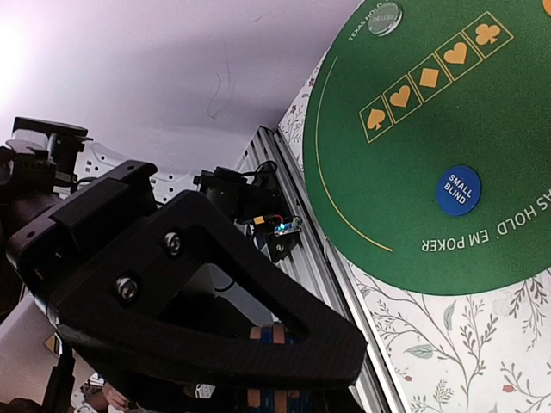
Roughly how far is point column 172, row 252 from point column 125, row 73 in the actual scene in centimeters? 56.0 cm
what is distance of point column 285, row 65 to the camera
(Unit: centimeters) 55.9 cm
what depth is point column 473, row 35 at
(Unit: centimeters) 23.9 cm
